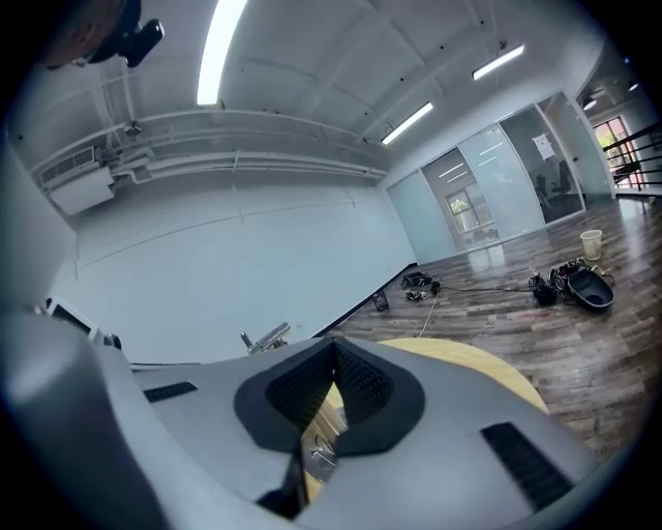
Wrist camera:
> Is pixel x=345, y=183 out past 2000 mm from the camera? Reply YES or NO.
YES.
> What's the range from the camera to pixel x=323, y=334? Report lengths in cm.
Approximately 231.4 cm.
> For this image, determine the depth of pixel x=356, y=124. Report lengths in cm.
Approximately 293.0 cm.
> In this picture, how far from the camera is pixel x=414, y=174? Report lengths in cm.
Approximately 342.3 cm.
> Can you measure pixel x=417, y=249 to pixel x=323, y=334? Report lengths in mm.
Approximately 3341 mm.
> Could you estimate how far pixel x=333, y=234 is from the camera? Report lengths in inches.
Approximately 116.9 in.
